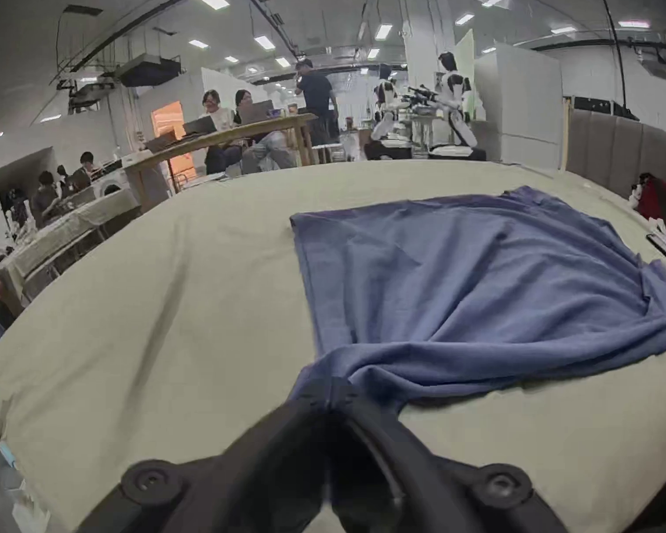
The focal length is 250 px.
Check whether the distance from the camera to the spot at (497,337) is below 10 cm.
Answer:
no
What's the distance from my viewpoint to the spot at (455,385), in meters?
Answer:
It's about 0.126 m away.
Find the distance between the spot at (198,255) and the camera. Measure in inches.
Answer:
That's 14.4 in.
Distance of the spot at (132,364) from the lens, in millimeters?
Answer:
It's about 180 mm away.
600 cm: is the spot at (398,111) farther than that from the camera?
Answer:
no
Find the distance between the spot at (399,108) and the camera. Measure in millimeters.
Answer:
Roughly 3009 mm from the viewpoint.
